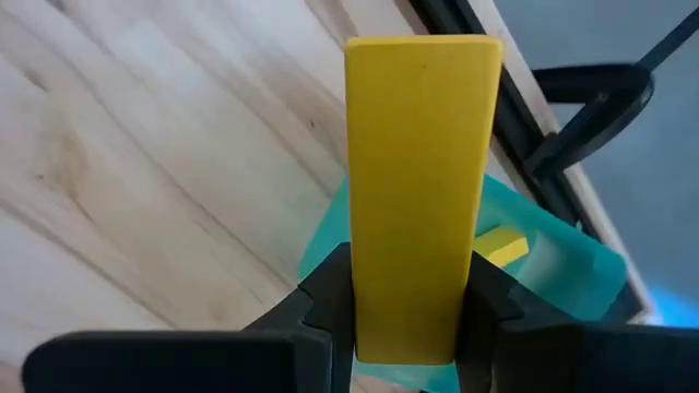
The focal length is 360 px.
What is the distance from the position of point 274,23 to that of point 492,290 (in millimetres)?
183

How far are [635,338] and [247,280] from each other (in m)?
0.220

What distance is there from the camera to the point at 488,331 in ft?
0.214

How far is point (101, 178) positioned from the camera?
0.192 metres

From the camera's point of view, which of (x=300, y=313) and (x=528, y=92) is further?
(x=528, y=92)

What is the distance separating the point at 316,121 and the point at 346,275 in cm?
14.7

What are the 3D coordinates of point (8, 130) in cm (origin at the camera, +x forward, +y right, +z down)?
(17.6, -17.4, -3.5)

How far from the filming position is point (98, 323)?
0.212 metres

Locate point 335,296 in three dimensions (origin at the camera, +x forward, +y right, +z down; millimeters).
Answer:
(72, -4, 20)

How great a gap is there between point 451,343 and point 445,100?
55mm

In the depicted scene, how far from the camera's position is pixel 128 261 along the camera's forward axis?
0.678 feet

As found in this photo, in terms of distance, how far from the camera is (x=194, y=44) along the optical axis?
0.187 meters

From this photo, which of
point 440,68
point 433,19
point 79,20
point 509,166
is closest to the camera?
point 440,68

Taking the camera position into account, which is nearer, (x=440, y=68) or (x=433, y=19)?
(x=440, y=68)

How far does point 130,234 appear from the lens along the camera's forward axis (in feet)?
0.667

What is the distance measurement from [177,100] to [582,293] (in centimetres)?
28.7

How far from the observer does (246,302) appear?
0.233 m

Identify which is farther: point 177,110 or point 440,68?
point 177,110

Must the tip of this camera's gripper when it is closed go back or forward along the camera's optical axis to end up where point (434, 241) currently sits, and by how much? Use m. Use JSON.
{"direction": "back", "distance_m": 0.035}

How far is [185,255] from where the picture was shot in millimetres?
215

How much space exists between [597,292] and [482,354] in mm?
217

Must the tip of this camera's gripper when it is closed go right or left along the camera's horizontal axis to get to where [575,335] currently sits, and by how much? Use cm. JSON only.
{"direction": "right", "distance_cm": 1.7}

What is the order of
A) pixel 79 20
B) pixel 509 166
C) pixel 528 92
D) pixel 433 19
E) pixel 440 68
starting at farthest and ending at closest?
pixel 509 166 → pixel 528 92 → pixel 433 19 → pixel 79 20 → pixel 440 68

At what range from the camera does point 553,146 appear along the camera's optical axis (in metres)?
0.229

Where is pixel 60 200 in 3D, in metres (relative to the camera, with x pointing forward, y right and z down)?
(0.190, -0.159, 0.000)

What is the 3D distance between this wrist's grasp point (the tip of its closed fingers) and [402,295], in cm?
2.9

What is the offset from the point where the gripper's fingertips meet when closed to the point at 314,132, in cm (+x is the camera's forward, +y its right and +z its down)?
(10.6, -3.5, -5.9)
